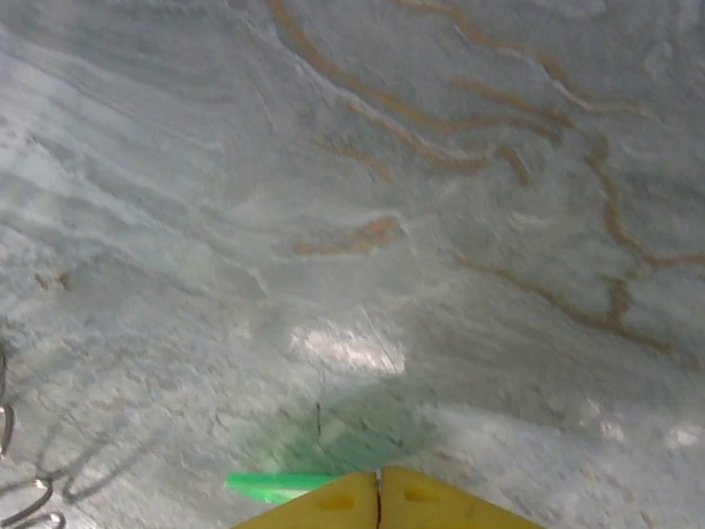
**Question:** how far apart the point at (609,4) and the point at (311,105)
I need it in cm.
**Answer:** 5.4

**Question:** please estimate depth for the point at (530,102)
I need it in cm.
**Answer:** 9.4

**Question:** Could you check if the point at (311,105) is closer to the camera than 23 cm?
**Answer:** Yes

